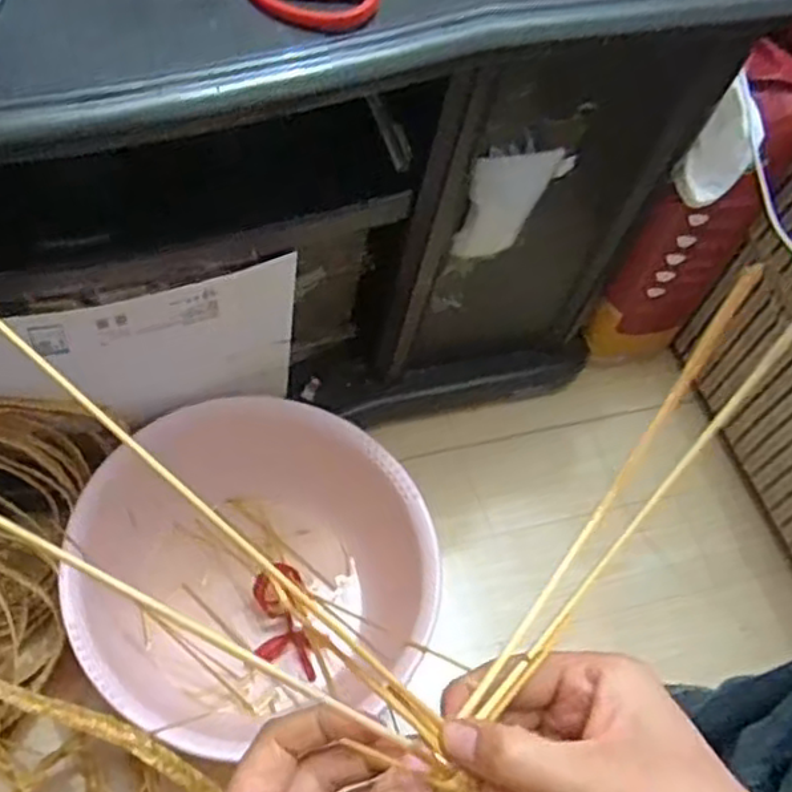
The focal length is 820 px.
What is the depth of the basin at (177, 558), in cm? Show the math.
Endpoints: (59, 579), (443, 579)
Real span ≈ 39.9 cm
Apparent span = 443 - 59 = 384 px
Distance = focal length * real span / apparent span = 820 * 39.9 / 384 = 85.2 cm
